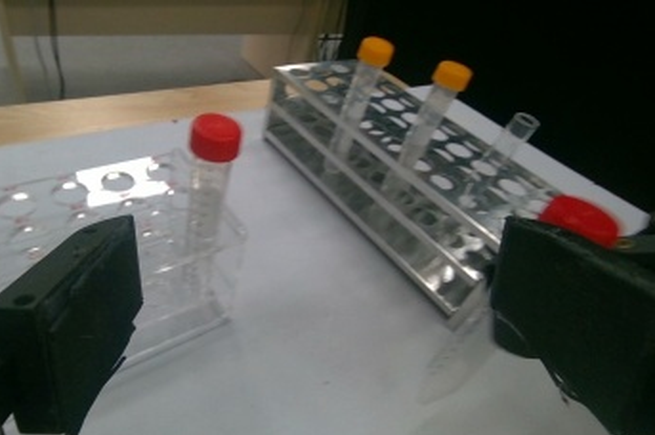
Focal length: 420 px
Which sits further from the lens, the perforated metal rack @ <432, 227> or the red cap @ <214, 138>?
perforated metal rack
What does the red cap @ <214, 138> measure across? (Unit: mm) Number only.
18
